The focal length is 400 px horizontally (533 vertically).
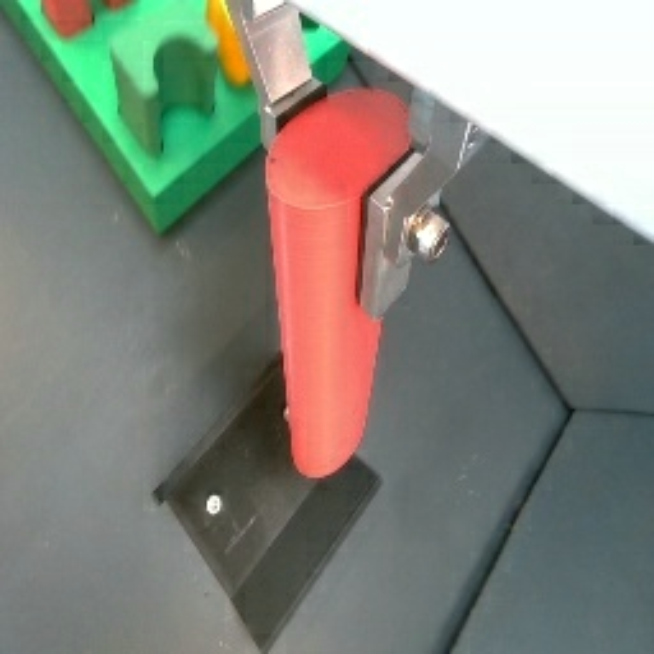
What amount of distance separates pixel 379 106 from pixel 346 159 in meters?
0.026

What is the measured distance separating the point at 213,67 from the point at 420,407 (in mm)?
266

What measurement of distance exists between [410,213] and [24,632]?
30.4 cm

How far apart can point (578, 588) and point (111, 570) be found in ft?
1.170

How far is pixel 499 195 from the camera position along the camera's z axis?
389 mm

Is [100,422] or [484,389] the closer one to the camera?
[100,422]

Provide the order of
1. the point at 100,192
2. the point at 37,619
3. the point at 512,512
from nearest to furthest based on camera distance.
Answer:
the point at 37,619, the point at 100,192, the point at 512,512

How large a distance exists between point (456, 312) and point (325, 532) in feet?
0.689

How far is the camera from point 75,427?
27.9 centimetres

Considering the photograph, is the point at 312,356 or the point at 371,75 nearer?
the point at 312,356

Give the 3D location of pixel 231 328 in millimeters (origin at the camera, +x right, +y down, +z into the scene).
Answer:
(-72, 1, 327)

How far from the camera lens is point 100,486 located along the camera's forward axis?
0.277 m

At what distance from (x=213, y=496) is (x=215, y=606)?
59 mm

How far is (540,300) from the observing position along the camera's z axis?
39.5 cm

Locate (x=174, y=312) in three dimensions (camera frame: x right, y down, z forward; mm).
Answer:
(-115, -8, 316)

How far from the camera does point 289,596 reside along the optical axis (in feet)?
0.878

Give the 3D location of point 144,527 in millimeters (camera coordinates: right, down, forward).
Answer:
(-124, 107, 280)

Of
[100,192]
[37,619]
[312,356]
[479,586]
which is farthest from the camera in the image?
[479,586]

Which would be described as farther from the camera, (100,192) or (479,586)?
(479,586)

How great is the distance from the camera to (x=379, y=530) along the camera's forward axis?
330 millimetres

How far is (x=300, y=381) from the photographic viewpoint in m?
0.168

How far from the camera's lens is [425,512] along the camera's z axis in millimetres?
345

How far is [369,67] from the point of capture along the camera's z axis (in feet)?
1.335
